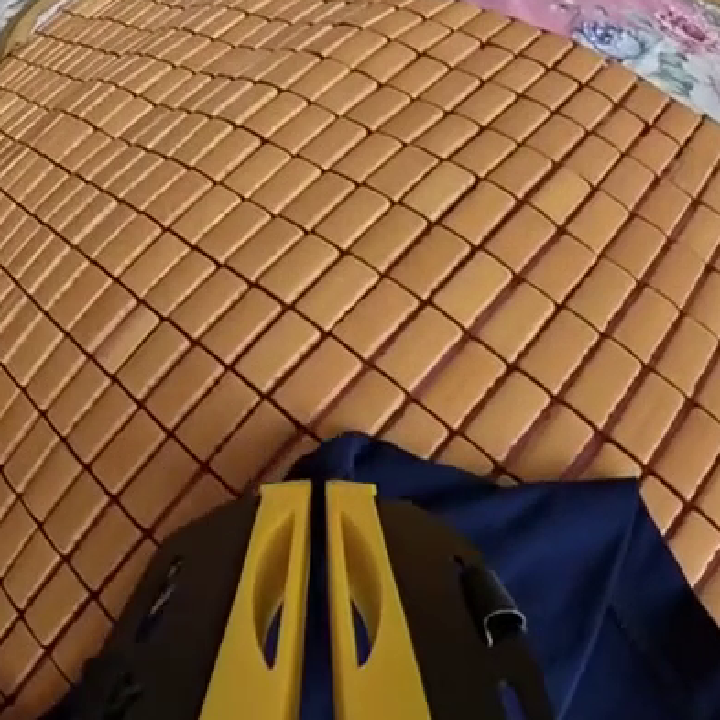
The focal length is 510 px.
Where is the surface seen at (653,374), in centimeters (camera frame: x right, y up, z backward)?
(12.3, -0.1, -20.0)

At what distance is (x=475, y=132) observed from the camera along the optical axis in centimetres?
26.9

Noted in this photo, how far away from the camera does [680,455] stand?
184mm

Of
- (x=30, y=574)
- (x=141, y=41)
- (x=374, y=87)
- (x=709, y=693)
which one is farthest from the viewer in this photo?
(x=141, y=41)

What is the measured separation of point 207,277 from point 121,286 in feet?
0.157

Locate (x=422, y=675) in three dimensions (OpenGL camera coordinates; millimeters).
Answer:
(10, -45, -65)

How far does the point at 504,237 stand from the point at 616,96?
14.5 cm

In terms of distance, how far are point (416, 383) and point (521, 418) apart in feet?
0.143

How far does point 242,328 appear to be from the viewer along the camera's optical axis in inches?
8.88

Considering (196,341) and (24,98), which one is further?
(24,98)

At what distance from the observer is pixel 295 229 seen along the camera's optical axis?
0.248 metres

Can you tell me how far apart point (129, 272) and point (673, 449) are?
0.871 feet

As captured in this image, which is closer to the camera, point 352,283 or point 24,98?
point 352,283

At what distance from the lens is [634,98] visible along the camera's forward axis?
27.7 cm

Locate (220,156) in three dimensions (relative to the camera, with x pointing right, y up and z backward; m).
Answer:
(-0.075, 0.118, -0.279)

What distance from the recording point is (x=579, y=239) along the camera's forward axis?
0.233 m

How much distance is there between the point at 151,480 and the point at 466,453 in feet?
0.427

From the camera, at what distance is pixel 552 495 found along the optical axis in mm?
169

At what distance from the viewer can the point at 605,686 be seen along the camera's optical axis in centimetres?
14.6

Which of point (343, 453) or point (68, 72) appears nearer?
point (343, 453)

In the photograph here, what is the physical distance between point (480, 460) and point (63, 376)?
0.200 meters

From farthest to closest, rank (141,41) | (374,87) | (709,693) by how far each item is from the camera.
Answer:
(141,41) > (374,87) > (709,693)

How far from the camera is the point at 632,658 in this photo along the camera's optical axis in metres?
0.148
